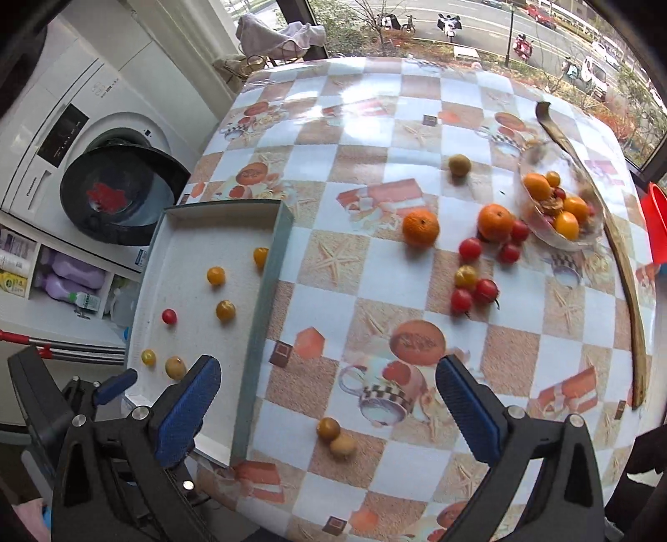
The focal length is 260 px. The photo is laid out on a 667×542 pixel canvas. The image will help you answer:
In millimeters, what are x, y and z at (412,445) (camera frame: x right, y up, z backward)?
(80, -151, -197)

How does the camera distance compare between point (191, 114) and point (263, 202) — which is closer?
point (263, 202)

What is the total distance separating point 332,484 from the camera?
0.668ft

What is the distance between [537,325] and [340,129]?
341 mm

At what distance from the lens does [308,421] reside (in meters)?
0.229

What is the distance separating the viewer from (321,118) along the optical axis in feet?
1.071

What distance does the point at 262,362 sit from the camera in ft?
0.843

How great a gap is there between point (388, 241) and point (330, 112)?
0.235 metres

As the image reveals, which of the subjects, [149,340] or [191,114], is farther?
[191,114]

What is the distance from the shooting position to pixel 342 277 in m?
0.257

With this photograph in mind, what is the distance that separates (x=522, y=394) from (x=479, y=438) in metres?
0.188

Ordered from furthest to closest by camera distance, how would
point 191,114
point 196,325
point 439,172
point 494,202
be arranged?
point 191,114 > point 196,325 > point 439,172 > point 494,202

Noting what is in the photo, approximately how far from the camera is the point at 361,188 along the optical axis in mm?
277

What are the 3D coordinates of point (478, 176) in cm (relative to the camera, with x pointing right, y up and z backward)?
(17.8, 12.7, -24.4)

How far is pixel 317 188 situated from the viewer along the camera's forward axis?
0.293 m

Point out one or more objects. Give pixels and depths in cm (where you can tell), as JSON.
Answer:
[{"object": "long brown curved strip", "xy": [620, 267]}, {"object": "orange tomato", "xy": [328, 429], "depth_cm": 20.6}, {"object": "lone greenish-brown fruit", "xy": [460, 164], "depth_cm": 23.3}, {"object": "white front-loading washing machine", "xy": [49, 137]}, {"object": "clear glass dish", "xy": [537, 229]}]

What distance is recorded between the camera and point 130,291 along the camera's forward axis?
2.803ft

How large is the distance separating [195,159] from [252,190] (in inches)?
37.19
